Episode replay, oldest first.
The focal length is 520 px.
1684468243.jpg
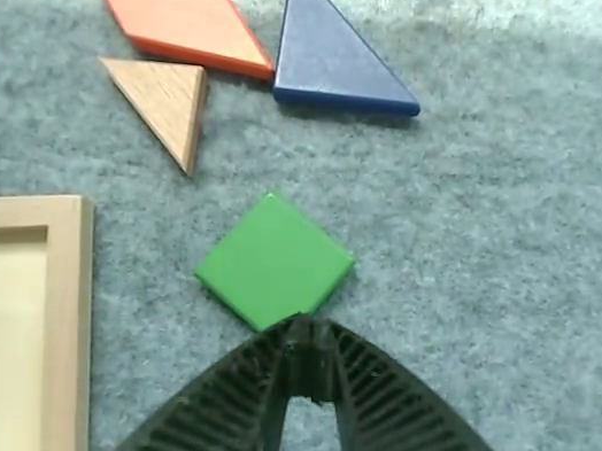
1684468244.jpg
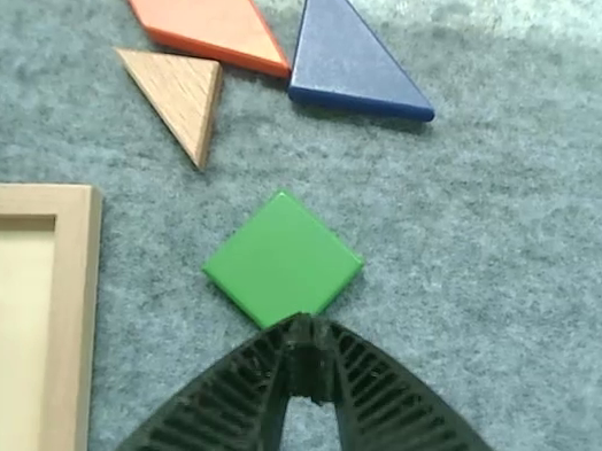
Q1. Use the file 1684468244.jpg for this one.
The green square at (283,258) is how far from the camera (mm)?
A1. 157mm, roughly.

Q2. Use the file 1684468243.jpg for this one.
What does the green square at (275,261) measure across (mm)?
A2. About 36mm, judging by the image.

